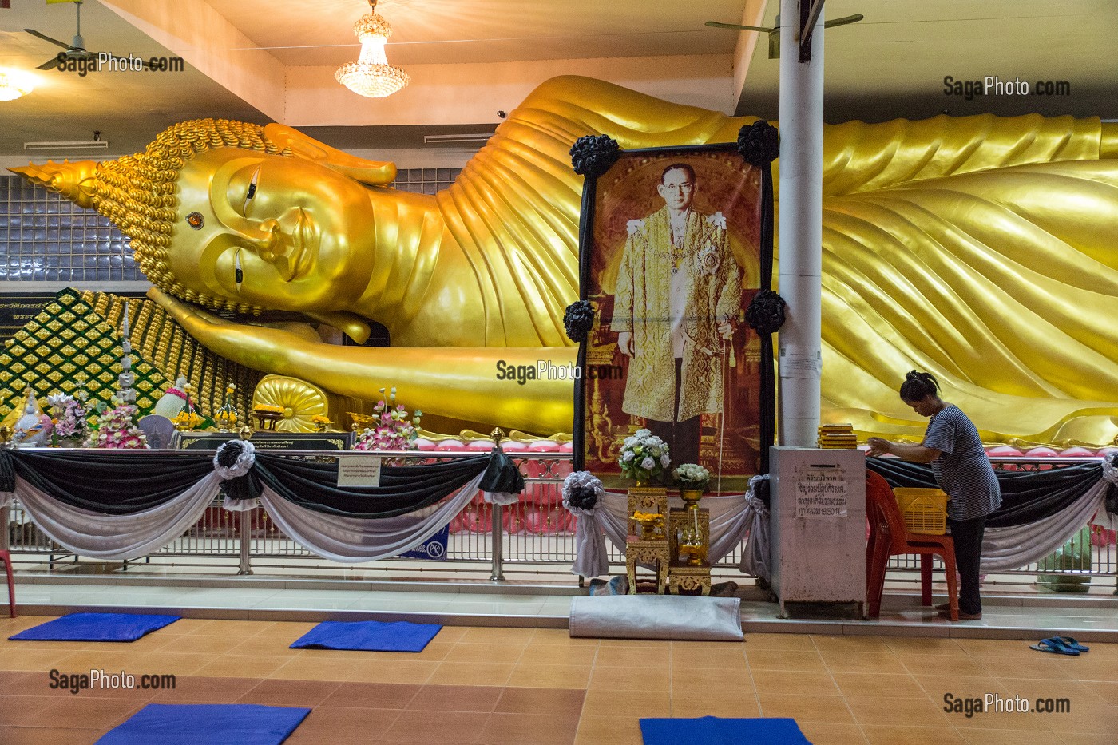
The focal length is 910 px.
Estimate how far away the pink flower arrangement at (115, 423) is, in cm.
568.0
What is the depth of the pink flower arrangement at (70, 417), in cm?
575.4
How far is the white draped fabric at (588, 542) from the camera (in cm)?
460.2
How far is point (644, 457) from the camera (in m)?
4.438
